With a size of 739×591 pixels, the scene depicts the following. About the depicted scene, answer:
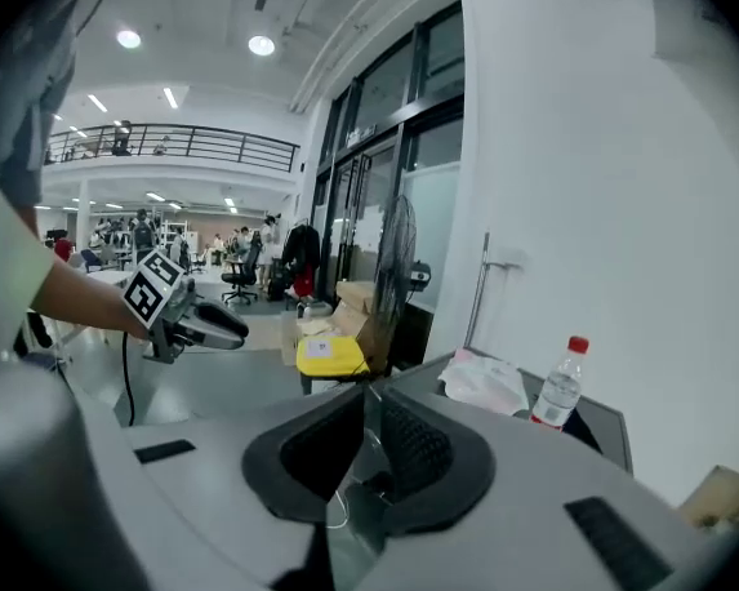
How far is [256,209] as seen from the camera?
588.5cm

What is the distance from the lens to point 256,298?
3.55m

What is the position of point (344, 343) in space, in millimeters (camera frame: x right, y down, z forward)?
(-155, 305, 1213)

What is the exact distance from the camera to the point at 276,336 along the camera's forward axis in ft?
7.47

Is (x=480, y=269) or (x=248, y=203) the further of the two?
(x=248, y=203)

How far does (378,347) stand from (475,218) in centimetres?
120.6

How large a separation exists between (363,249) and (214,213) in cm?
610.0

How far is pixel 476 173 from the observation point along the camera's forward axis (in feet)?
2.87

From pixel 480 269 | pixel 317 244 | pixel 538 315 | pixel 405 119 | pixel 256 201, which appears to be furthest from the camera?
pixel 256 201

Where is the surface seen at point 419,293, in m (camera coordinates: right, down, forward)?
(0.443, -0.017, 1.694)

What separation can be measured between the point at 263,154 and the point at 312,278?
3.76m

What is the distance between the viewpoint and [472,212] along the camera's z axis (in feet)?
3.02

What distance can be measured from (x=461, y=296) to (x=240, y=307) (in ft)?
11.03

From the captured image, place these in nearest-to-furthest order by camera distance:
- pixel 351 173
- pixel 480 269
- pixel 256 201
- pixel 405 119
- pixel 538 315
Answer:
pixel 538 315, pixel 480 269, pixel 405 119, pixel 351 173, pixel 256 201

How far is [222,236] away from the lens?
5.54 m

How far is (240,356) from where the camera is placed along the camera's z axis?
1766 millimetres

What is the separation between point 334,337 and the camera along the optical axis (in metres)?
1.28

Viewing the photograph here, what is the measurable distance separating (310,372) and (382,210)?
178.0 centimetres

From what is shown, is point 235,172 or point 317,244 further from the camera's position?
point 235,172

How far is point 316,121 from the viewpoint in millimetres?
3344

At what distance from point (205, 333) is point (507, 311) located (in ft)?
3.45

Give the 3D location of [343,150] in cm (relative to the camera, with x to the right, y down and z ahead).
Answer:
(-41.7, -228.3, 266.4)

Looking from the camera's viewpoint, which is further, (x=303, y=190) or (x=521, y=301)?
(x=303, y=190)
